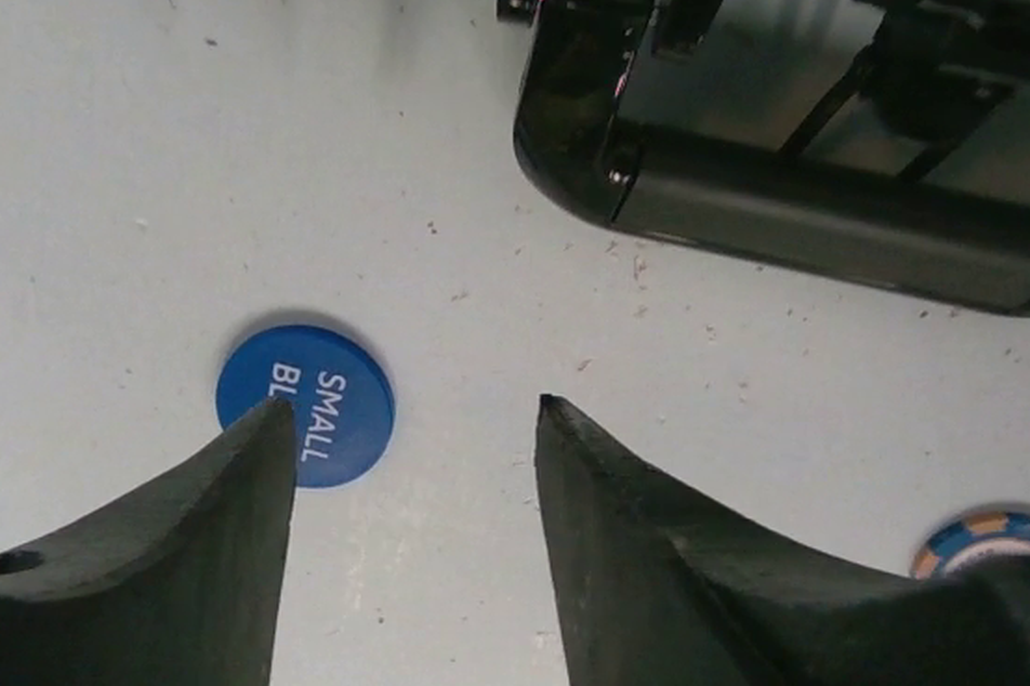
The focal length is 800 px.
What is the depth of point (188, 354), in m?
0.217
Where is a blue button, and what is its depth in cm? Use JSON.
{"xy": [298, 363], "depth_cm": 21.1}
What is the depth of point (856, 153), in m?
0.164
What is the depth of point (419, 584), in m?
0.240
